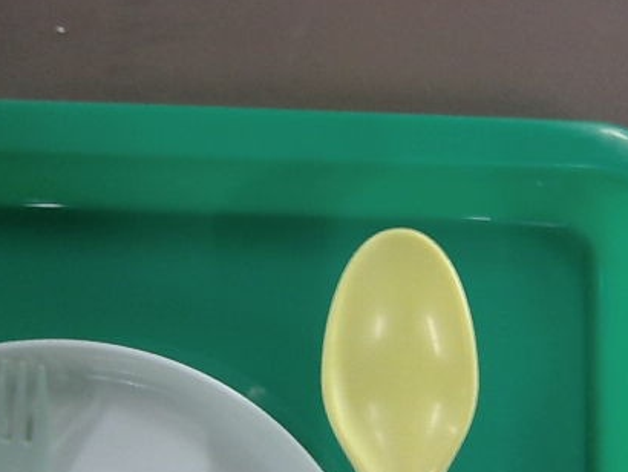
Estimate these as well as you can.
Can you tell me which is farther away, the spot at <564, 115> or the spot at <380, 155>? Tell me briefly. The spot at <564, 115> lies farther out.
How far is the spot at <356, 419> to the spot at <564, 115>? Roughly is fine. Tell me briefly. I get 13 cm.
Say the depth of the spot at <356, 419>. Roughly is fine. Tell me briefly. The depth is 15 cm.
I want to know how far the spot at <11, 435> is from the camera. Roughly is fine. Tell me briefly. It's 20 cm away.
Can you tell how far the spot at <454, 232> is from the camera? Roughly is fine. Tell me briefly. Around 22 cm.
Give me the range from the camera to the spot at <32, 425>. Roughly is fine. Tell me briefly. The spot at <32, 425> sits about 20 cm away.
How long would a straight line from the spot at <454, 232> to the spot at <11, 435> be? Roughly is fine. Tell me briefly. About 14 cm, straight-line.
